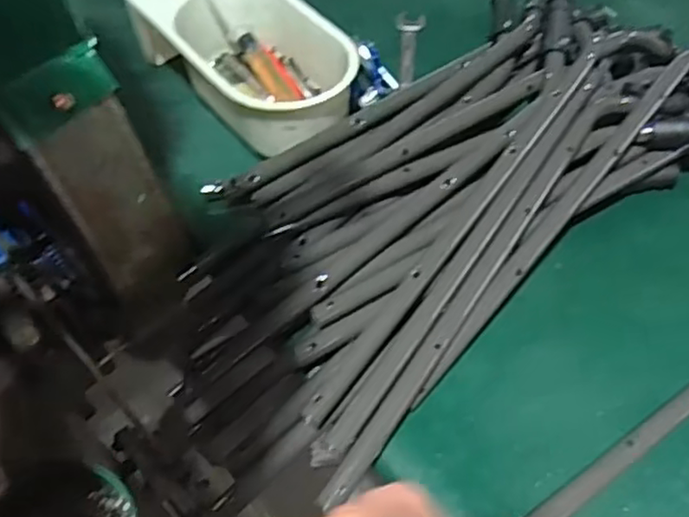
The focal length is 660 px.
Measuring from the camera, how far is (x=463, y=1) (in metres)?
0.927

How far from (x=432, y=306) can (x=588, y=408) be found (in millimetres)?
149

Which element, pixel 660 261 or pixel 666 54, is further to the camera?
pixel 666 54

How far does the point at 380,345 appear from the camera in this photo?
52.9cm

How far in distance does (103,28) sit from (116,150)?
1.428ft

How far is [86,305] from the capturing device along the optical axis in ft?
3.168

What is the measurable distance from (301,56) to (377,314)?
39.5cm

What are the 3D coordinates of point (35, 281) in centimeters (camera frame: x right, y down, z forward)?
(-40.2, 3.0, 87.8)

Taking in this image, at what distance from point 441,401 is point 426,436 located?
3.3 cm

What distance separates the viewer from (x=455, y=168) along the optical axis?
62.1cm

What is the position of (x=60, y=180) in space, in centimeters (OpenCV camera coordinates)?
(-21.2, -5.8, 50.7)

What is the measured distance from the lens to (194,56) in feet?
2.334

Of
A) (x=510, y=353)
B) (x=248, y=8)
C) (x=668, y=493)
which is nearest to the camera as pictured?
(x=668, y=493)

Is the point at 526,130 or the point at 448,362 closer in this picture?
the point at 448,362

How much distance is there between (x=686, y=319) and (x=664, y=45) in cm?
32.7

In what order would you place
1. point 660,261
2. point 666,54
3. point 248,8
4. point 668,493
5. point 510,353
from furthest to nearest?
point 248,8, point 666,54, point 660,261, point 510,353, point 668,493

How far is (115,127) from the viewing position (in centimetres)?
52.4

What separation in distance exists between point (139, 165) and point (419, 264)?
0.792 ft

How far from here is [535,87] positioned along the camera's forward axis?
0.674 meters

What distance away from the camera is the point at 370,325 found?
0.539 meters

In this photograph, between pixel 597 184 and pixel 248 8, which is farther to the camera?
pixel 248 8

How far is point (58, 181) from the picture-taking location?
1.665 feet

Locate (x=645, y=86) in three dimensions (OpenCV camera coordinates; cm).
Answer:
(30.5, -17.4, 66.9)
